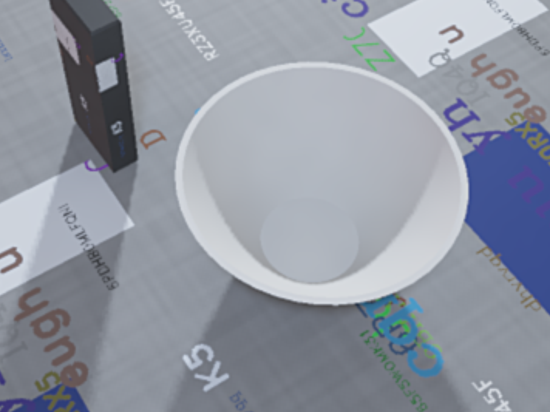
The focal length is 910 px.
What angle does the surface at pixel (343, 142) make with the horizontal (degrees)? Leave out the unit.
57
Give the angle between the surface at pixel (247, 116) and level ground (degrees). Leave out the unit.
59
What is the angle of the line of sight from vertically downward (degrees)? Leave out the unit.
32
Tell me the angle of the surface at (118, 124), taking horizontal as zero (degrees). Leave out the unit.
90
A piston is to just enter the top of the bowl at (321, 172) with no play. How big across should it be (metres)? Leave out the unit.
0.084
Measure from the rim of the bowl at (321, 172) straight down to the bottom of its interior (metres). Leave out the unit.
0.040
